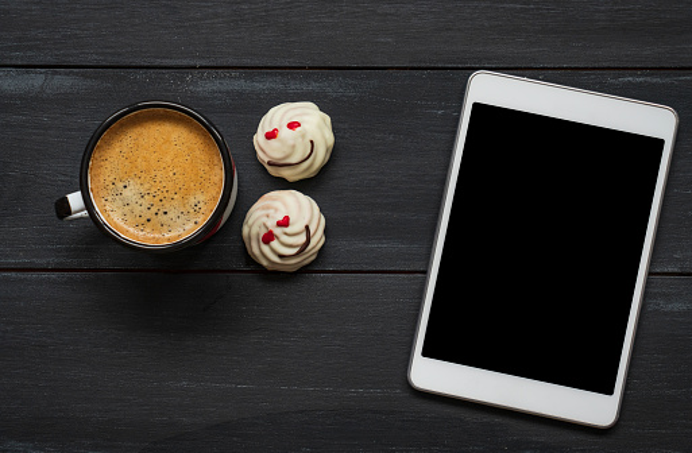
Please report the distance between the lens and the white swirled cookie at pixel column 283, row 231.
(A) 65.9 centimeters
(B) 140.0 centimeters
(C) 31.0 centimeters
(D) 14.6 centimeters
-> (A)
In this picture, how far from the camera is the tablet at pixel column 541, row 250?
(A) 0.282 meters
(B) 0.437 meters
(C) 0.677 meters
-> (C)
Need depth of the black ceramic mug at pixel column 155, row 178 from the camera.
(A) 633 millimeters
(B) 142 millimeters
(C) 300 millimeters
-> (A)
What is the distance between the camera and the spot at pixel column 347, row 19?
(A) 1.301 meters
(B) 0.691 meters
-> (B)
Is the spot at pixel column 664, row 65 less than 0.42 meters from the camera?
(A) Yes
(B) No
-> (B)
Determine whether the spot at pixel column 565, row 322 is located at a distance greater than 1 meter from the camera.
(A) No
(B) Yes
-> (A)
